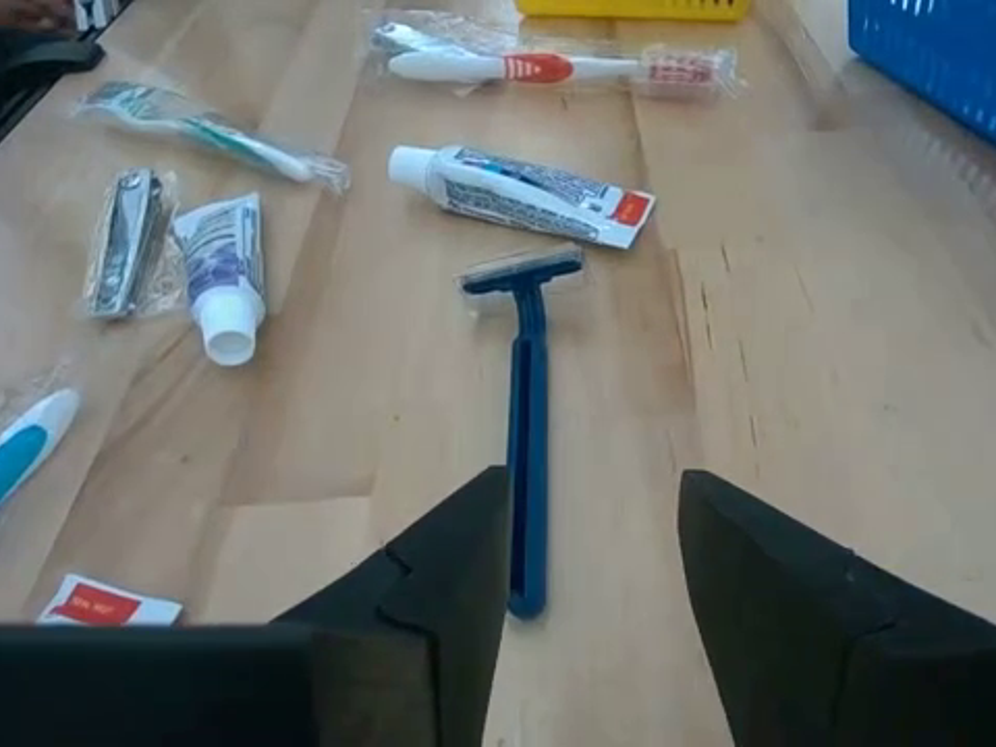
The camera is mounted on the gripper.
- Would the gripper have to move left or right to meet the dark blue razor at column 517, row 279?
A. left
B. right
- A
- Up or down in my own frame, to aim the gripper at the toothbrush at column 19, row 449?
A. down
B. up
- A
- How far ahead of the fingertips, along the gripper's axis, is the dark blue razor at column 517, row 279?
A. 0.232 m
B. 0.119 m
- B
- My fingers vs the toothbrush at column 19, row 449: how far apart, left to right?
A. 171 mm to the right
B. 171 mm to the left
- B
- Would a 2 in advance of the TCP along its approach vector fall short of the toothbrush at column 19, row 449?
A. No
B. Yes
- B
